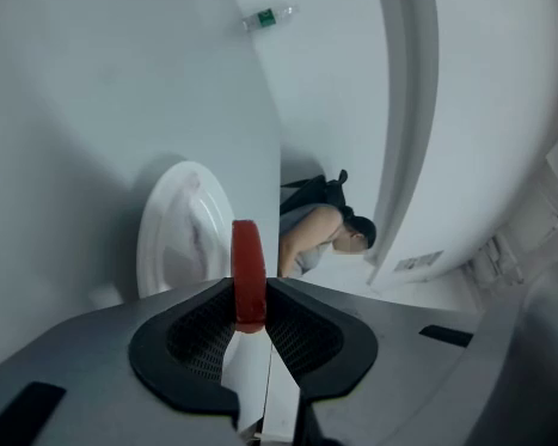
Q1. Could you estimate how far pixel (234, 181) is from the camera?
A1. 22.5 centimetres

Q2. Estimate the camera's range to pixel (381, 116).
A2. 77.7 centimetres

Q3. Along the viewing direction, how far away is the plate seen at (173, 226)?
A3. 10.7 centimetres

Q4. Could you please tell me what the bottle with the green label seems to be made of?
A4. It seems to be made of clear plastic.

Q5. Can you tell how far pixel (317, 164) is from the camera?
A5. 102.0 centimetres

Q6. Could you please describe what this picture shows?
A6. A gripper with black ridged fingers holds a red object near a white plate on a pale table, with a person wearing a dark cap, a plastic bottle and a white room in the background.

